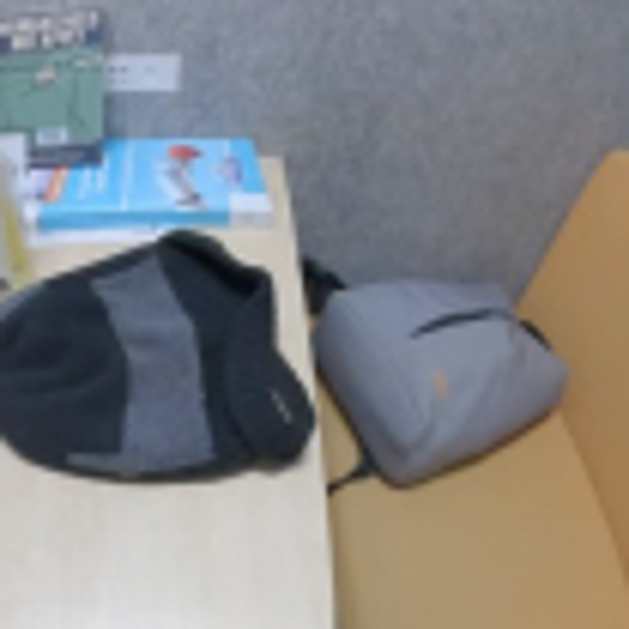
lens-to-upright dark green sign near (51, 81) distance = 0.54 m
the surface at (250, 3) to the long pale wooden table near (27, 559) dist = 0.63 m
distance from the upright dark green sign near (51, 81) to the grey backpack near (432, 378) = 0.60 m
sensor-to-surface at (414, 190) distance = 0.83 m
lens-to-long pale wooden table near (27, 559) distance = 0.28 m
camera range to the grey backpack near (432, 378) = 0.67 m
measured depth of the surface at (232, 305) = 0.45 m
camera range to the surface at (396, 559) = 0.63 m
